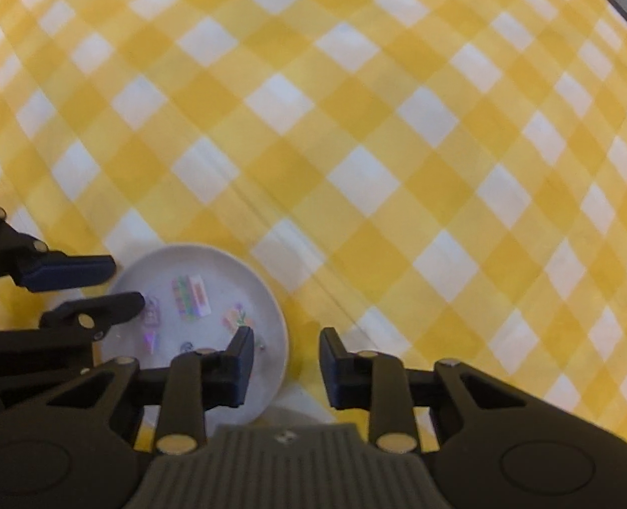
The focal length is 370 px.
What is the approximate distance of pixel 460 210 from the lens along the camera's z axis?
19.4cm

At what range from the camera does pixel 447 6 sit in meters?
0.207

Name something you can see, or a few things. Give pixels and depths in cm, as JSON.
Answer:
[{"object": "checked cloth", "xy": [343, 111], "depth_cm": 19.5}]

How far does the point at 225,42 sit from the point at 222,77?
0.026 m

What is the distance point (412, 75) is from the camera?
0.200 m

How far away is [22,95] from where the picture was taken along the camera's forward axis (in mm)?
186

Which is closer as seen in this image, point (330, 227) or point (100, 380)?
point (100, 380)

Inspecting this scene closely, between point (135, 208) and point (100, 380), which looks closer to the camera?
point (100, 380)

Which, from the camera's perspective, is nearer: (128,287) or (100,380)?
(100,380)

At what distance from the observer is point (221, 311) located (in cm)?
18.1

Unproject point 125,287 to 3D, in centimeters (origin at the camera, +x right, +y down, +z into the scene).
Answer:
(-9.7, 1.7, 17.6)

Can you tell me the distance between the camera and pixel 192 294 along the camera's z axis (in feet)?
0.593

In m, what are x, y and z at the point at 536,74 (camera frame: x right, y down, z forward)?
(0.158, -0.123, 0.206)

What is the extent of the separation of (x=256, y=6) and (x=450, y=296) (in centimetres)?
20.9

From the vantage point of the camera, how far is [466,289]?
191 millimetres

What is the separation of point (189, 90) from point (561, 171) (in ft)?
0.770

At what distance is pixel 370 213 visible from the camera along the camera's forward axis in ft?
0.628

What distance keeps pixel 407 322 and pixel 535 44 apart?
22.2cm
